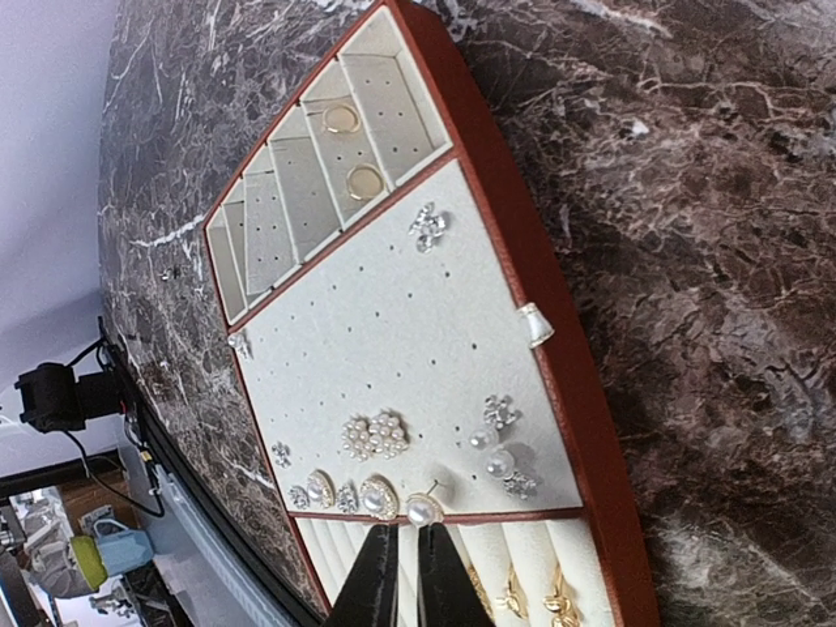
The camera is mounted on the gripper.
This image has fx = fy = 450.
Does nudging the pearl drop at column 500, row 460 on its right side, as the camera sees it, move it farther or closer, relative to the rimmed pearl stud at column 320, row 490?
Closer.
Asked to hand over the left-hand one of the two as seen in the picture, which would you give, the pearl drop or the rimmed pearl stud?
The rimmed pearl stud.
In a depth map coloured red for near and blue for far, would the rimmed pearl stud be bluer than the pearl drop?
Yes.
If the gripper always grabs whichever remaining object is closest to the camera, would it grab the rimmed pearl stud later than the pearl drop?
Yes.
